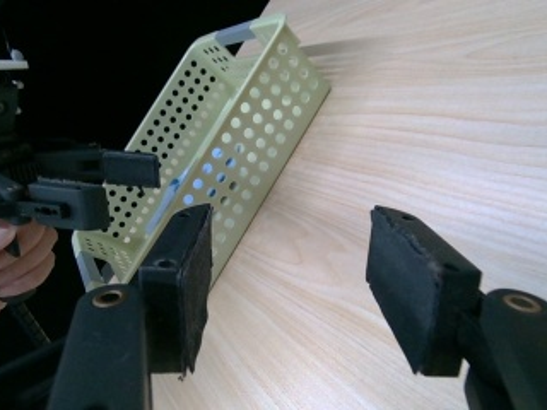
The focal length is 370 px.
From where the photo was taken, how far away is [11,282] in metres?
0.249

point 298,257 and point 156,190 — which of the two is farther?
point 156,190

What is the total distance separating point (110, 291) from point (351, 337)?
18.6 centimetres

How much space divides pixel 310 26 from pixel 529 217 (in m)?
0.357

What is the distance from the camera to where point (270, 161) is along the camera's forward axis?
1.114 feet

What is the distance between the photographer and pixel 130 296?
6.7cm

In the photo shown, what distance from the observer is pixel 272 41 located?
0.995 ft

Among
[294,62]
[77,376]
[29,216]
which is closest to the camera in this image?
[77,376]

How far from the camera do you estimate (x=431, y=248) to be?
78 mm

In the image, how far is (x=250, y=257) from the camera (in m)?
0.325

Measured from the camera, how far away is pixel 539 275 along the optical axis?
17.7cm

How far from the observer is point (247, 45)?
1.870 feet

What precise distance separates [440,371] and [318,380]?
0.168m

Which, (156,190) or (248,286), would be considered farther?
(156,190)

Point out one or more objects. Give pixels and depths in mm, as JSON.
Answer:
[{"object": "basket", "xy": [235, 144], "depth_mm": 313}]

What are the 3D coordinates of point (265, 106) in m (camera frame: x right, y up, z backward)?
(-0.007, 0.086, -0.326)

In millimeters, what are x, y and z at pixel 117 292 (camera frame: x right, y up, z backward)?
(-30, -17, -68)

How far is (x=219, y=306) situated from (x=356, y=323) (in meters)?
0.136
